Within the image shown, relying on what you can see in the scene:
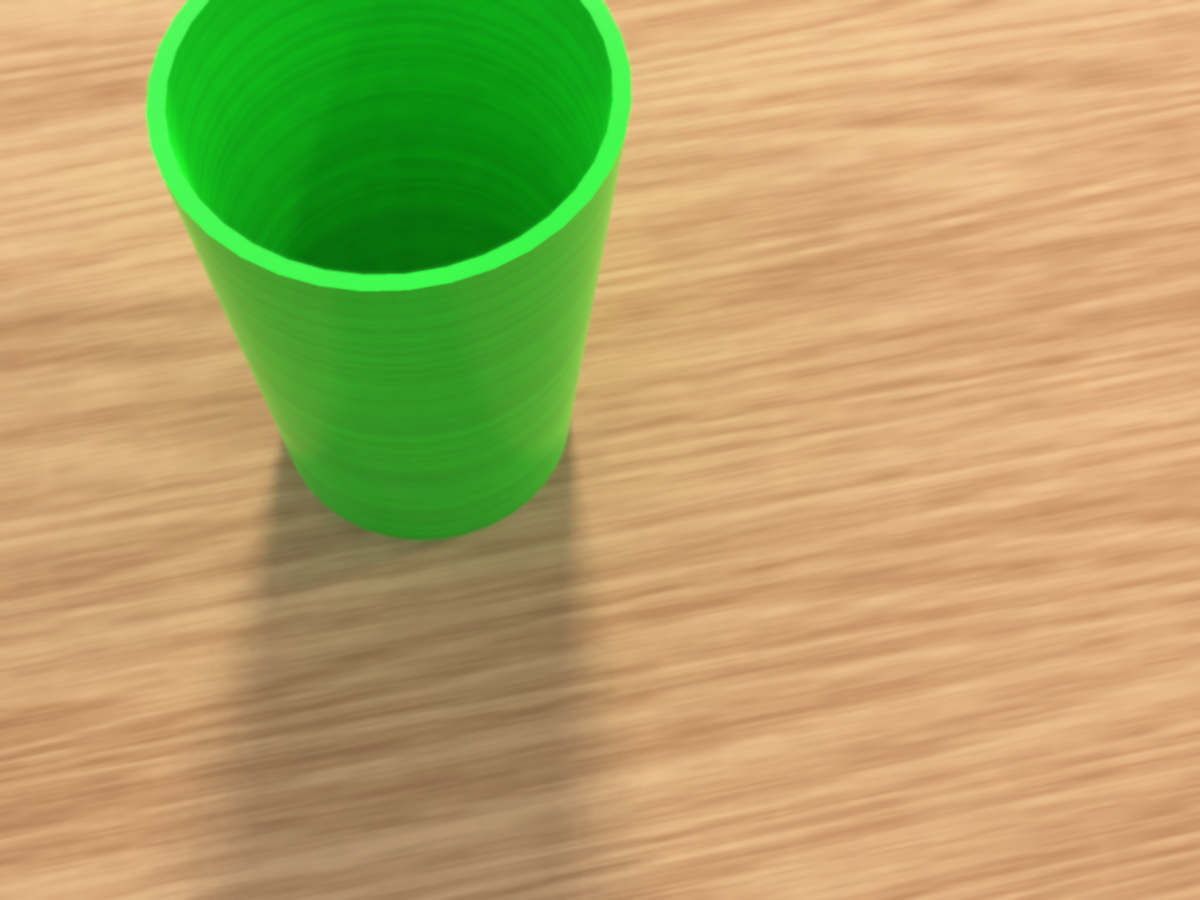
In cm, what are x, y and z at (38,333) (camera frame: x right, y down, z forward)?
(-10.8, -2.2, 51.3)

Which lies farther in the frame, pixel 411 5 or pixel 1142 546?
pixel 1142 546

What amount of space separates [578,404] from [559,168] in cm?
5.8

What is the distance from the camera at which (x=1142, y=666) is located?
0.475 meters

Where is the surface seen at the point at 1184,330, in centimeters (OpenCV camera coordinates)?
(11.2, -2.3, 51.2)

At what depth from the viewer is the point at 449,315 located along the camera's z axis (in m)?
0.410

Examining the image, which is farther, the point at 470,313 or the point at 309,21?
the point at 309,21

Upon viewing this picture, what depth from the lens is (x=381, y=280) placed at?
401mm

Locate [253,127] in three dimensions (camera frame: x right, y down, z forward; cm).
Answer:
(-5.9, -5.5, 45.5)

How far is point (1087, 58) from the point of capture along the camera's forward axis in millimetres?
546

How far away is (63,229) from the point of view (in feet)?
1.726

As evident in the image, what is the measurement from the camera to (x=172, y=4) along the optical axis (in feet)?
1.823

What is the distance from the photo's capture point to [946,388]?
0.505 meters

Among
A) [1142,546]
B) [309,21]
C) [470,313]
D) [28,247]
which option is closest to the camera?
[470,313]

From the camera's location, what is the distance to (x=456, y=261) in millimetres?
502

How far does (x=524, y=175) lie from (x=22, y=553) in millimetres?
116

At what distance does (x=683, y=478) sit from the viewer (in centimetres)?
49.6

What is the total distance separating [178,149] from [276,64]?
0.036m

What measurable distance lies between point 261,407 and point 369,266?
0.111 ft

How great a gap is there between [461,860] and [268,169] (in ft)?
0.408

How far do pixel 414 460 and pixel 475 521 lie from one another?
33 millimetres

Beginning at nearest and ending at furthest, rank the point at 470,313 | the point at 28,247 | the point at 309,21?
the point at 470,313
the point at 309,21
the point at 28,247

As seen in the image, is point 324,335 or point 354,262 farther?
point 354,262
